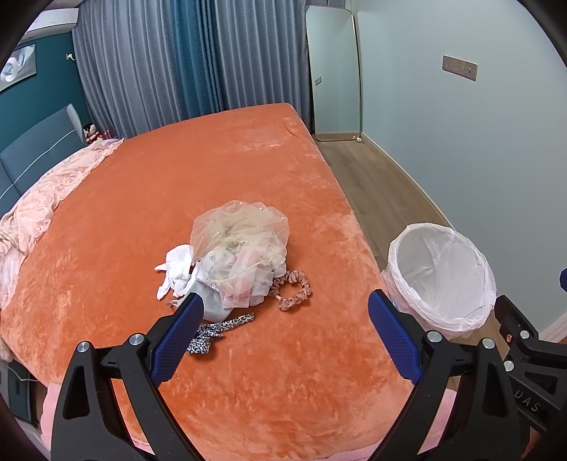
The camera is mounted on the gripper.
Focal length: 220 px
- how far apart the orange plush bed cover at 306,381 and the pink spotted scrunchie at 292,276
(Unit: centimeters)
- 17.9 centimeters.
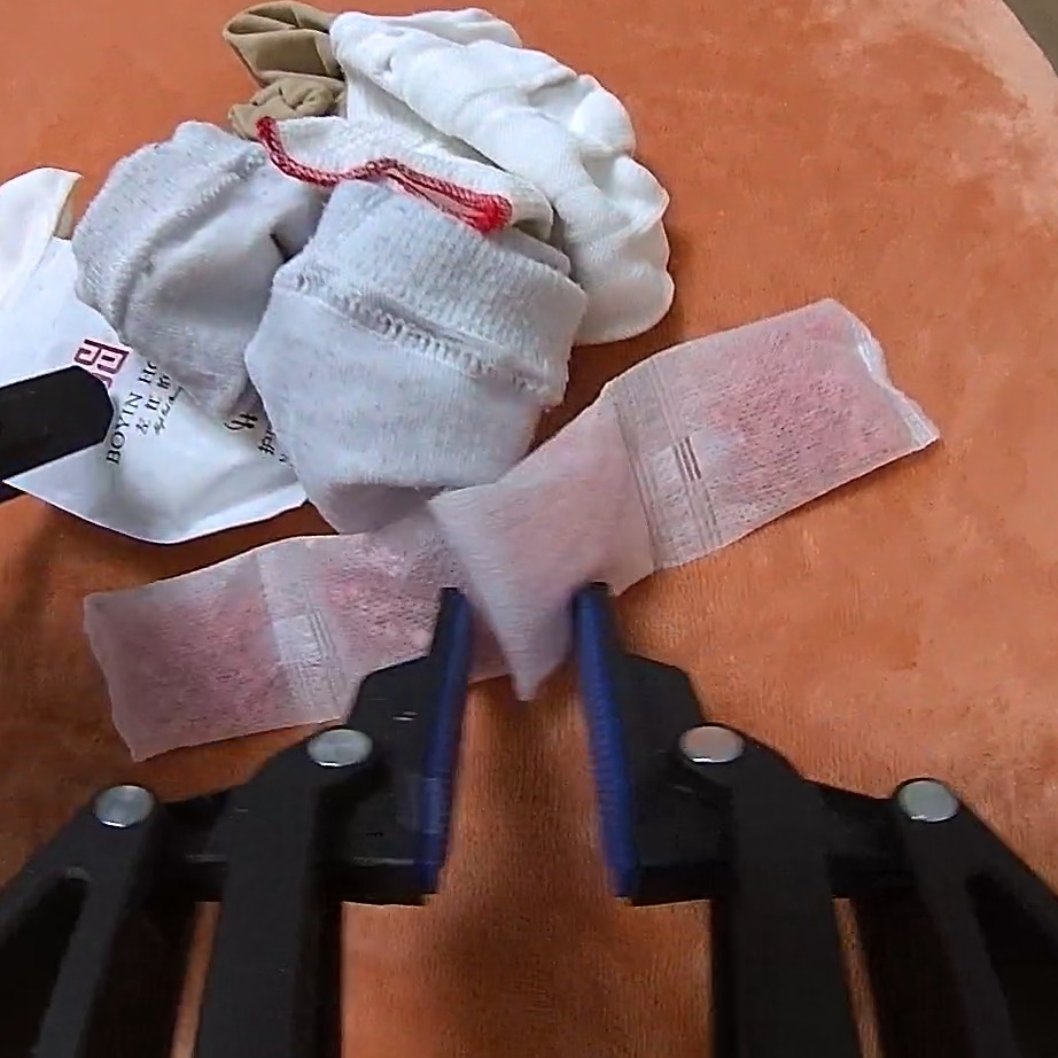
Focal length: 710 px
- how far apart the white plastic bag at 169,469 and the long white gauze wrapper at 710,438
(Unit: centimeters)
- 11.5 centimeters.
